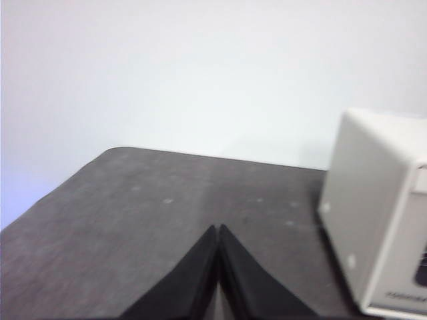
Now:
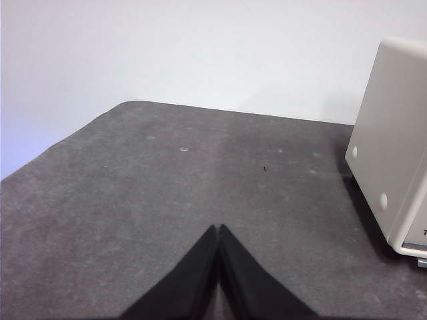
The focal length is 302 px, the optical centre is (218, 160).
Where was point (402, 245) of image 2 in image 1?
[369, 305]
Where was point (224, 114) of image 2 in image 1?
[207, 160]
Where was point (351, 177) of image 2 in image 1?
[326, 229]
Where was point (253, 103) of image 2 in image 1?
[235, 150]
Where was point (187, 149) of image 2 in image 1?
[170, 201]
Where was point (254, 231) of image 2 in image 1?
hidden
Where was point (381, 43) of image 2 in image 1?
[344, 115]
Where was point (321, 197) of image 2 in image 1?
[297, 250]
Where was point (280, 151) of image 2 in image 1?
[260, 200]
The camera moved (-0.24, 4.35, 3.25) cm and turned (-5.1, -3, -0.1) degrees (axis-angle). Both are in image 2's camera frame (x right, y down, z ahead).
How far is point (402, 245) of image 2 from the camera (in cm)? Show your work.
In image 1: (369, 305)
Lens distortion: small
Without the rotation = (369, 305) rotated by (5.1, 3, 0.1) degrees = (383, 277)
Shift in y = 277 − 245 = 32 px
Pixels from centre = 277 − 160 = 117 px
Depth = (focal length × move down − pixels from centre × move ahead) / shift = (302 × 4.35 − 117 × 3.25) / 32 = (1313.7 − 380.25) / 32 = 933.45 / 32 = 29.2 cm
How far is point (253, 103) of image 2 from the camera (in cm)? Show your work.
In image 1: (235, 150)
Lens distortion: small
Without the rotation = (235, 150) rotated by (5.1, 3, 0.1) degrees = (251, 123)
Shift in y = 123 − 103 = 20 px
Pixels from centre = 123 − 160 = -37 px
Depth = (focal length × move down − pixels from centre × move ahead) / shift = (302 × 4.35 − (-37) × 3.25) / 20 = (1313.7 − (-120.25)) / 20 = 1433.95 / 20 = 71.7 cm
